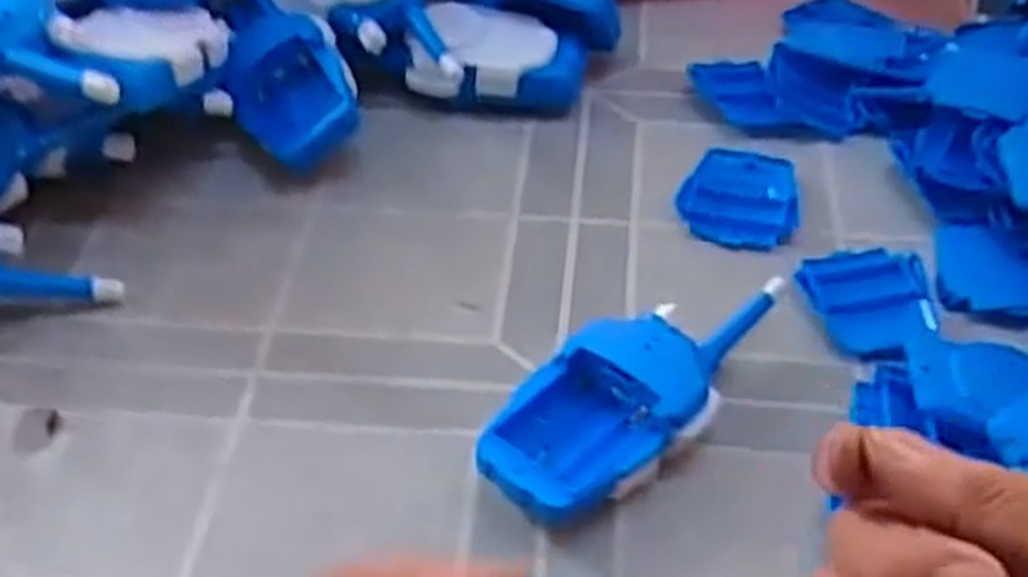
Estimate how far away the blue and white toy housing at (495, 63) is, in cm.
58.9
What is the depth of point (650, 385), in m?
0.43
